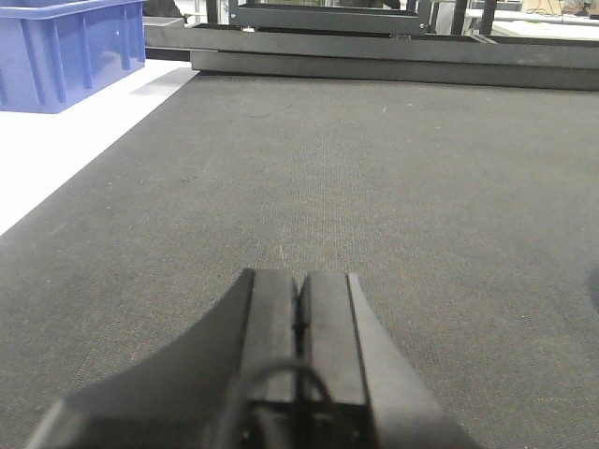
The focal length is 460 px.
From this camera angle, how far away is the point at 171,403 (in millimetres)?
63

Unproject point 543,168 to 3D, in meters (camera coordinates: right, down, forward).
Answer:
(0.307, -0.042, 0.562)

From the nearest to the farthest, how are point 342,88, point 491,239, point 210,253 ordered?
point 210,253, point 491,239, point 342,88

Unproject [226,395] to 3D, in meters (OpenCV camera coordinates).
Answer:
(-0.009, 0.027, 0.066)

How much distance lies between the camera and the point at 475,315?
0.313m

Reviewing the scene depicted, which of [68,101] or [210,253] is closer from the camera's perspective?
[210,253]

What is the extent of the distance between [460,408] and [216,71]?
3.210ft

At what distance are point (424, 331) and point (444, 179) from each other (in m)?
0.267

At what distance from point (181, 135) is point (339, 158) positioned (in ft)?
0.748

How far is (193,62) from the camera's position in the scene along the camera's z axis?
1031 millimetres

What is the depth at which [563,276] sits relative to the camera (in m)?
0.358

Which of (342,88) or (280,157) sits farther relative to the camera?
(342,88)

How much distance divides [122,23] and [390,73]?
1.902 ft

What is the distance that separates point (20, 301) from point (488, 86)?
0.960 meters

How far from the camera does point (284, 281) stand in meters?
0.108

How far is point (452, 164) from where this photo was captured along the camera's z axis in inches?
22.35

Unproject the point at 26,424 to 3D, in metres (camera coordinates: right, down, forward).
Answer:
(-0.130, 0.110, 0.231)

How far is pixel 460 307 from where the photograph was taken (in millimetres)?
321

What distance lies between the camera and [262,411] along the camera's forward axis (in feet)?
0.238

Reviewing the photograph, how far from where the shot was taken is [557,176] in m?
0.541

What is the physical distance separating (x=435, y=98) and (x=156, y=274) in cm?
68.8

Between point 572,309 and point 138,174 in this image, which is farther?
point 138,174

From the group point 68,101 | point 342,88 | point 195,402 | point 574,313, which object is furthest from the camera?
point 342,88
